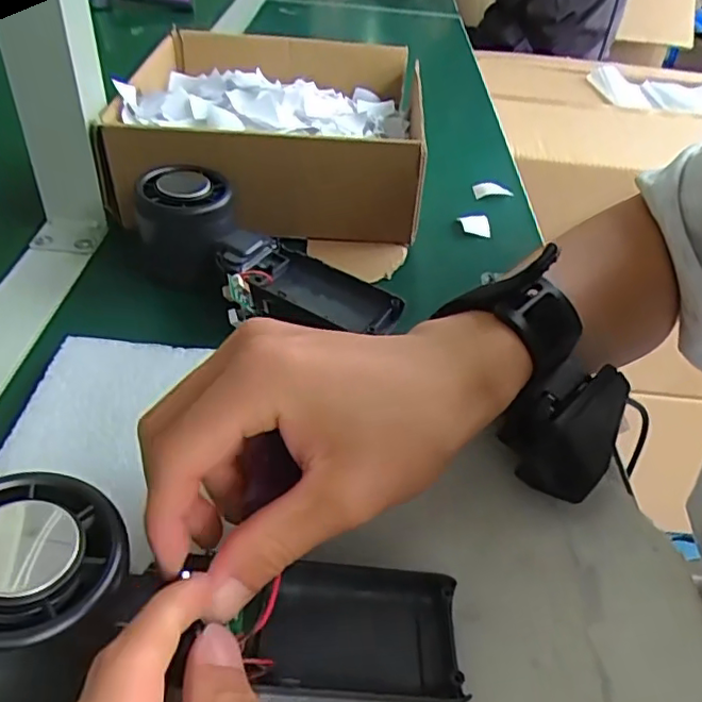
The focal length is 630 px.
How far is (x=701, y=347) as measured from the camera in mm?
336

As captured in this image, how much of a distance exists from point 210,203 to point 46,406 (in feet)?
0.455

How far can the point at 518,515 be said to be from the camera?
25.8 centimetres

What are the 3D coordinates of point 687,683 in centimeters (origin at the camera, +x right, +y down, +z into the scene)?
(11.3, 11.1, 21.2)

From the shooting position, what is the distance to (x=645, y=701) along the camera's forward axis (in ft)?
0.684

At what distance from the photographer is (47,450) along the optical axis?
0.267 metres

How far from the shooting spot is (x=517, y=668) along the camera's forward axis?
21.7 centimetres

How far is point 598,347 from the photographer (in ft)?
1.063

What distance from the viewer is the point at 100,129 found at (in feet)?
1.240

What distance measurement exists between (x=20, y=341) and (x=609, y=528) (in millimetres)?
304

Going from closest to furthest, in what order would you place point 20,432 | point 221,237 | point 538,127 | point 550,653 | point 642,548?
point 550,653
point 642,548
point 20,432
point 221,237
point 538,127

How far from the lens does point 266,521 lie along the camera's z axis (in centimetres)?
19.6

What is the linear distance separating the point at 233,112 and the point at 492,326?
24.9 cm

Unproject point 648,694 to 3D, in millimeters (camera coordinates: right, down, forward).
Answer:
(99, 114, 210)

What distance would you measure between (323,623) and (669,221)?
0.261 meters

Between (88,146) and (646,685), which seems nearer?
(646,685)

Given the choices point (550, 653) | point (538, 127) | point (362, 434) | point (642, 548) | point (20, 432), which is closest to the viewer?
point (362, 434)

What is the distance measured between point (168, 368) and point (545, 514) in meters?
0.186

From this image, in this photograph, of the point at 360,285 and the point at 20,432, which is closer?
the point at 20,432

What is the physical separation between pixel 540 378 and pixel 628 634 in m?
0.099

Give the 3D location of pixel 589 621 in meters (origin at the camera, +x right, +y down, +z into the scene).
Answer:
(0.086, 0.097, 0.228)

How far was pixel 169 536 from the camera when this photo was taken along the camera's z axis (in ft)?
0.629
